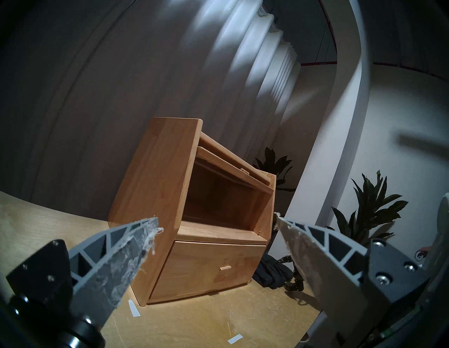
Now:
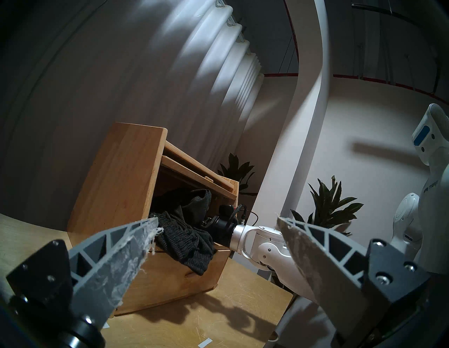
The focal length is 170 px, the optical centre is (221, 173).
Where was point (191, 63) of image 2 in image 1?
[224, 56]
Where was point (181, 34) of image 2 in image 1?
[214, 28]
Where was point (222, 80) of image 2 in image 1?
[256, 71]
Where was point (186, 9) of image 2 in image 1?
[216, 3]
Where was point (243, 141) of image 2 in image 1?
[280, 134]
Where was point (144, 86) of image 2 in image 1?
[180, 83]
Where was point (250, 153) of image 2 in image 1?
[287, 147]
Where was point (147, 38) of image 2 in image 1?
[180, 35]
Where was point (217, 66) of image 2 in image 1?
[250, 58]
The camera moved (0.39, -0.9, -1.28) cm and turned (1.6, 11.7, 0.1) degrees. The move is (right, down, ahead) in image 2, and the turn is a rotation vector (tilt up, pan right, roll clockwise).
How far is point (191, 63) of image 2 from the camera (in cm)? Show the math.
In image 1: (224, 56)
Lens distortion: too large to triangulate
Depth ≈ 133.2 cm
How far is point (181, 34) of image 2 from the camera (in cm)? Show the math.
In image 1: (214, 28)
Lens distortion: too large to triangulate
Depth ≈ 118.3 cm
